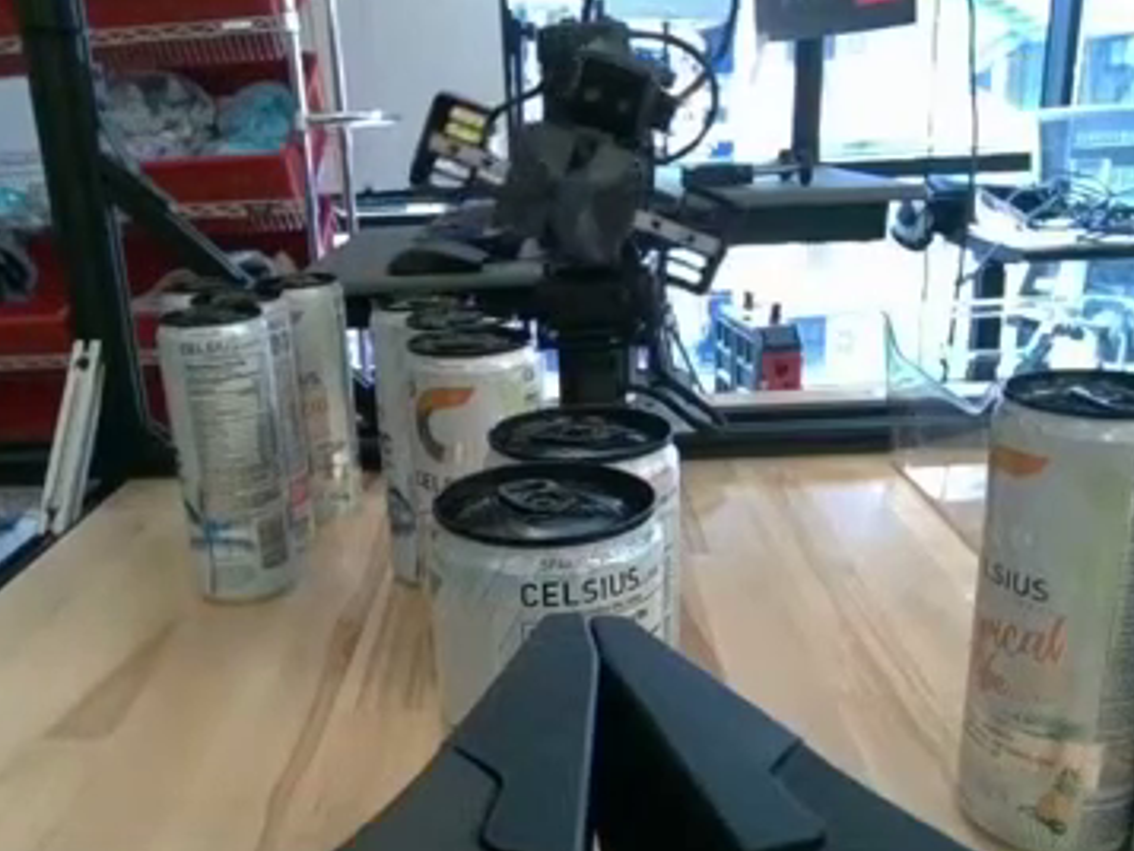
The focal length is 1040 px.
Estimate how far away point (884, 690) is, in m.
0.453
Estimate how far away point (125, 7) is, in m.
2.516
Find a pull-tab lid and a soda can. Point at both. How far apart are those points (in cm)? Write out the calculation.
Pull-tab lid: pixel (1094, 395), depth ≈ 31.0 cm
Soda can: pixel (211, 338), depth ≈ 51.7 cm
Difference across the image ≈ 32.7 cm
Depth difference = 51.7 - 31.0 = 20.7 cm
Distance = √(difference across the image² + depth difference²) = √(32.7² + 20.7²) = 38.7 cm
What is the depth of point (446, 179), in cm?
58.9
